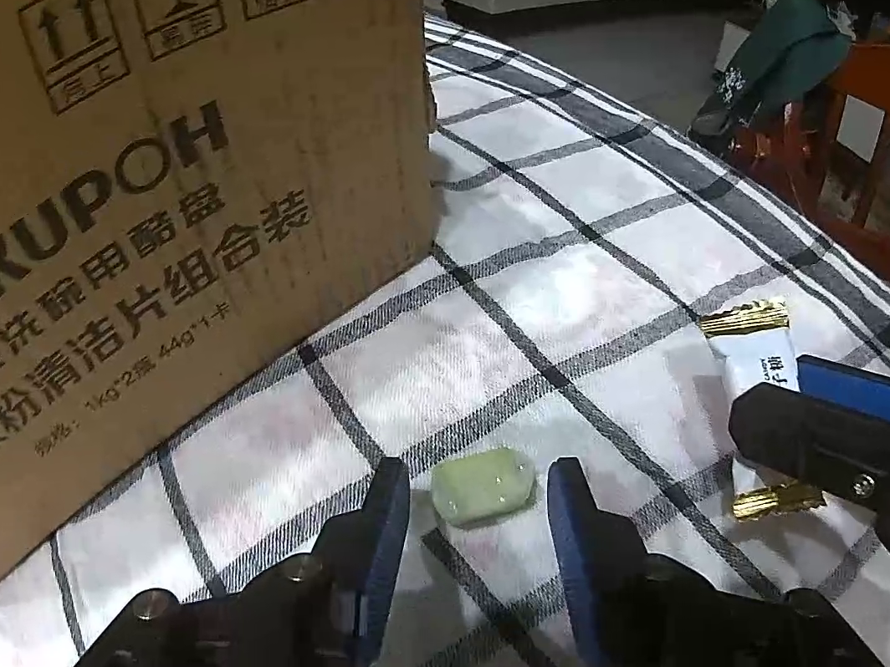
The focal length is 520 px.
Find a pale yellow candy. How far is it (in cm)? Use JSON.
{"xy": [485, 484], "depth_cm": 13.3}
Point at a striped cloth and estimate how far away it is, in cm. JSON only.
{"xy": [541, 333], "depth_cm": 17.1}
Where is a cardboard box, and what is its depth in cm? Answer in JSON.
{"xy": [128, 145], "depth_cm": 8.0}
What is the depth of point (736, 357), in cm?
11.9
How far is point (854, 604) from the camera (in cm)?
11.1
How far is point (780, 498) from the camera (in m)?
0.105
